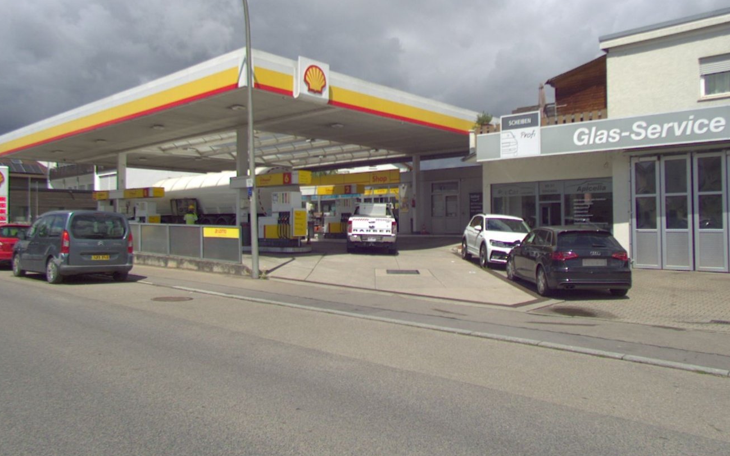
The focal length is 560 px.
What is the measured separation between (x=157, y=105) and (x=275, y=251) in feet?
20.6

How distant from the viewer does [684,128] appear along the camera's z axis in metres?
15.5

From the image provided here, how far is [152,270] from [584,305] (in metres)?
13.2

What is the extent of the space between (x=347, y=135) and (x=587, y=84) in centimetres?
1022

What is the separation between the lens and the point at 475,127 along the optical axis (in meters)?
22.0

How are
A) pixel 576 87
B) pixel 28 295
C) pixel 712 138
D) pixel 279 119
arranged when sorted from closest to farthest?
pixel 28 295
pixel 712 138
pixel 576 87
pixel 279 119

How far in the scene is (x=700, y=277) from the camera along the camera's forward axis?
14.8 meters

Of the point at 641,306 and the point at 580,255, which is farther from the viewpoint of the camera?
the point at 580,255

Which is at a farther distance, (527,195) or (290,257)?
(527,195)

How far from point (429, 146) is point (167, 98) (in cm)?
1360

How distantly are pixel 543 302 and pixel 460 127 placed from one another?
13.8 meters

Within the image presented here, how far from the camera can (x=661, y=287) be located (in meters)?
12.7

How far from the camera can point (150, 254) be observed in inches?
751

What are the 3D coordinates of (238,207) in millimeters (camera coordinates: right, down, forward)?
(-5068, -814, 22627)

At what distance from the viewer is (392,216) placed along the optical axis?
21.1m

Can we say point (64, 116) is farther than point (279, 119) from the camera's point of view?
Yes

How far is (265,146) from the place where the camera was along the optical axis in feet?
95.1

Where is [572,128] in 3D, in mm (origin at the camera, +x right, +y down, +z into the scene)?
(6650, -3099, 17669)

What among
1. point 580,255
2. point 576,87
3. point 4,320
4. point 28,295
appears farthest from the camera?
point 576,87

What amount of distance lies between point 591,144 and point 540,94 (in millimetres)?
3784

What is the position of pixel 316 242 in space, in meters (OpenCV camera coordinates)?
(-2.47, 0.71, 28.85)

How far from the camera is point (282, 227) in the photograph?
20734mm

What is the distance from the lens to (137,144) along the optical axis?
26.7 metres
